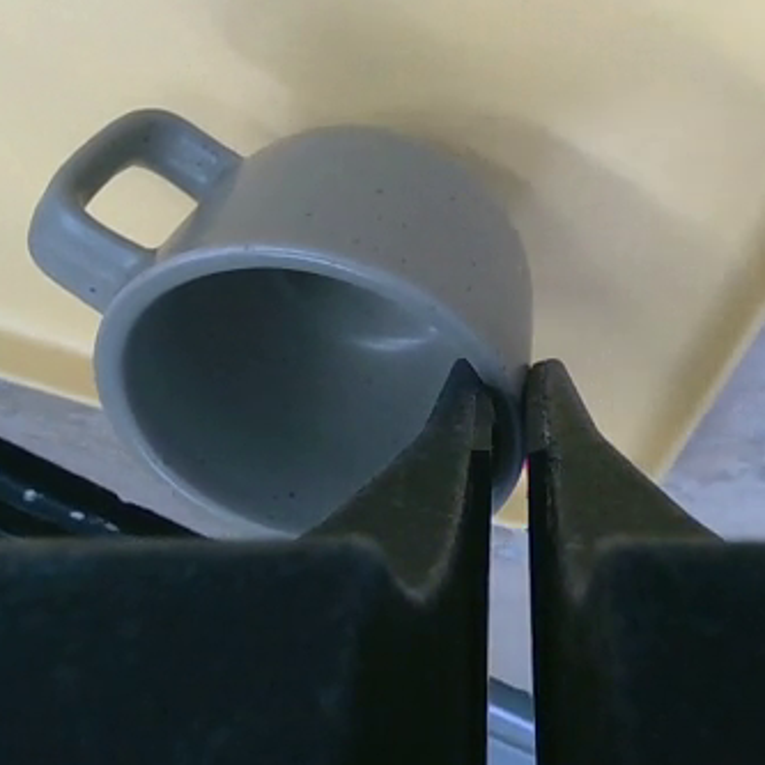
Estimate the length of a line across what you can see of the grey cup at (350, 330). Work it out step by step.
True size ~ 6.2 cm
Opposite edges: (103, 311), (529, 345)
Size in pixels = sqrt((529 - 103)**2 + (345 - 311)**2) = 427 px
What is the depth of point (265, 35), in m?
0.18
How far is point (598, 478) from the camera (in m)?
0.09
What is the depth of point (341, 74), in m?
0.18
